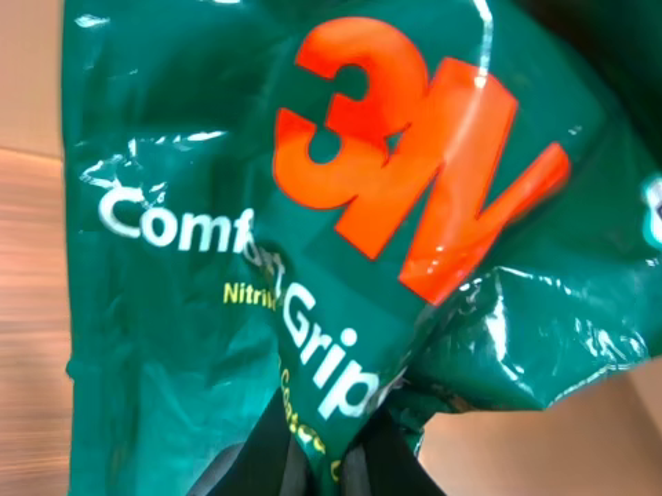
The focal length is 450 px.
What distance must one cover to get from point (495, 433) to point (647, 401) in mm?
461

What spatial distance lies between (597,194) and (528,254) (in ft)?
0.049

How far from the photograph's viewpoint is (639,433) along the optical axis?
0.834m

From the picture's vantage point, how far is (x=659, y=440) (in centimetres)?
85.4

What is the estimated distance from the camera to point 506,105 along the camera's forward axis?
68mm

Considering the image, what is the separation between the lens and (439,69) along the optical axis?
2.75 inches

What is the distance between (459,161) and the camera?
6.9 cm

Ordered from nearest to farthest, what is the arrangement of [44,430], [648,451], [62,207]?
[44,430], [62,207], [648,451]

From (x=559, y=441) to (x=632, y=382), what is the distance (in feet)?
1.031

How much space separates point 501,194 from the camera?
0.069 m

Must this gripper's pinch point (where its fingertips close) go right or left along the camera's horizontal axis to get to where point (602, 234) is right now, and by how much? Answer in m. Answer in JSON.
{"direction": "right", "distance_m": 0.049}

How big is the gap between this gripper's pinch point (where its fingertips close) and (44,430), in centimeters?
45.1

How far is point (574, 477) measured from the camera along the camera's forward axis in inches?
27.52

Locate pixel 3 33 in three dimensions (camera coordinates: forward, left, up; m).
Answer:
(0.446, 0.332, 0.217)

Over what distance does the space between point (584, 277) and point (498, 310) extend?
0.016 metres

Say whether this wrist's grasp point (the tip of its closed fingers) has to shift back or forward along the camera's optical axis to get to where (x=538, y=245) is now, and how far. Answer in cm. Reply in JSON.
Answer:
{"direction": "back", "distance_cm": 1.7}

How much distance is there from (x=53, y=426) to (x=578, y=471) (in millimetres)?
747

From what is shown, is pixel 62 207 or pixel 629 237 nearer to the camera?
pixel 629 237

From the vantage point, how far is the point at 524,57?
0.068 metres

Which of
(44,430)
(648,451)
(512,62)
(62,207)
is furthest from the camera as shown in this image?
(648,451)

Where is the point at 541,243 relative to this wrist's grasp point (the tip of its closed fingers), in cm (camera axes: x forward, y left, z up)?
(-1.7, -3.8, 3.5)

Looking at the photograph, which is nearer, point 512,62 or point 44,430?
point 512,62

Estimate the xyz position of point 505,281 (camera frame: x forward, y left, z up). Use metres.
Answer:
(0.079, -0.031, -0.006)

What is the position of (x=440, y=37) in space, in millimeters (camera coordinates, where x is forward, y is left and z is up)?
(70, -17, 33)

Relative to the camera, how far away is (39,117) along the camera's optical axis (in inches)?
20.99

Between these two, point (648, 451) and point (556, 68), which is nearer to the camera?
point (556, 68)
